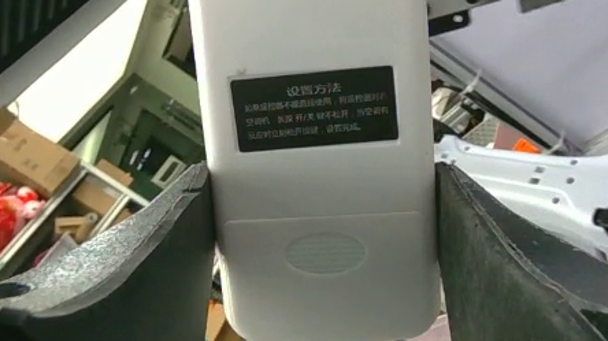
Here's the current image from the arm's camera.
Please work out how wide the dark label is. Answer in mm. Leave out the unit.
17
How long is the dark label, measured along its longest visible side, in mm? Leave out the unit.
35
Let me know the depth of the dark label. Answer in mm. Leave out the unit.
131
